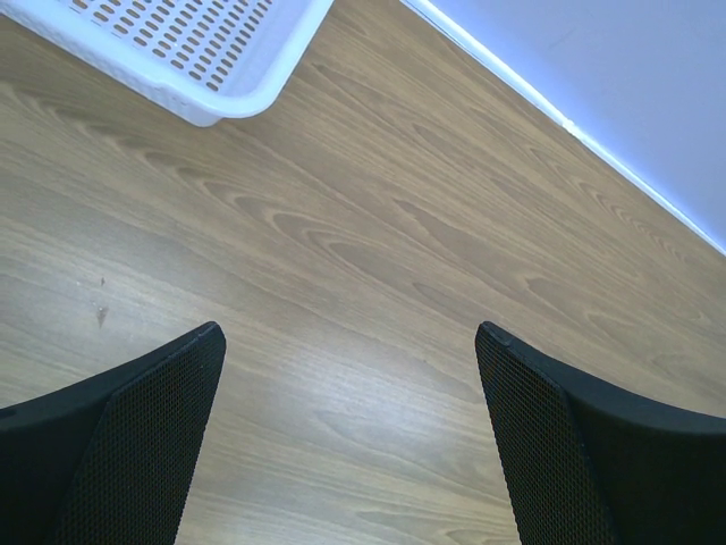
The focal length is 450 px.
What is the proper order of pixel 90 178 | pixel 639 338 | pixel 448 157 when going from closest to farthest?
pixel 90 178 → pixel 448 157 → pixel 639 338

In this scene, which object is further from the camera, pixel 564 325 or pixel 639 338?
pixel 639 338

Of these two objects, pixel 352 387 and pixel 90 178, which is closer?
pixel 90 178

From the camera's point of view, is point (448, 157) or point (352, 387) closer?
point (352, 387)

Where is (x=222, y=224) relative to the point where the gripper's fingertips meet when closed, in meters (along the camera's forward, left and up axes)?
(0.224, 0.114, 0.064)

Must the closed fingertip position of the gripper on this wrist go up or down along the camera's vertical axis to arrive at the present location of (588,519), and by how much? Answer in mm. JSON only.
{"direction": "down", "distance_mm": 23}

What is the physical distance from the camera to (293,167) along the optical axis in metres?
0.411

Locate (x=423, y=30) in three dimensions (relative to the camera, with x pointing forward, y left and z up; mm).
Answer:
(517, -68, 290)

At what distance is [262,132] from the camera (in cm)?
40.4

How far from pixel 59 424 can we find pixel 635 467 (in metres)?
0.089

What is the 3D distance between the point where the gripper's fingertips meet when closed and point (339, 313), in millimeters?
258

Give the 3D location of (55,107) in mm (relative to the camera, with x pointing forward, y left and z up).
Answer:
(332, 235, 129)

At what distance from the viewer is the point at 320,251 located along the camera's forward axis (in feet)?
1.339

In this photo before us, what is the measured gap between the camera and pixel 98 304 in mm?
323

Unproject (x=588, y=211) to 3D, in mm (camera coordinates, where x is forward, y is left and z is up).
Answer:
(591, -298, 89)

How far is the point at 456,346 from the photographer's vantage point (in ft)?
1.498

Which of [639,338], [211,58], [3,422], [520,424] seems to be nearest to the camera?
[3,422]

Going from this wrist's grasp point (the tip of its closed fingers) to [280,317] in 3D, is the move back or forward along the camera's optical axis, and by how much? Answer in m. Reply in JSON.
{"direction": "forward", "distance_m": 0.232}

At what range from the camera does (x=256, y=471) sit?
1.150 feet

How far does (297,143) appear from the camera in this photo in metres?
0.418

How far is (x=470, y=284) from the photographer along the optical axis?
1.571ft

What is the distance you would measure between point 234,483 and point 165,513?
0.856 ft

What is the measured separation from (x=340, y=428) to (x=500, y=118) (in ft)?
1.350

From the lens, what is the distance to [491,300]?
48.9 centimetres

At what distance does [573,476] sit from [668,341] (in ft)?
2.187

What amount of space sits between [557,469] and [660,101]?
24.45 inches

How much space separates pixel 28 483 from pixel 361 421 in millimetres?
349
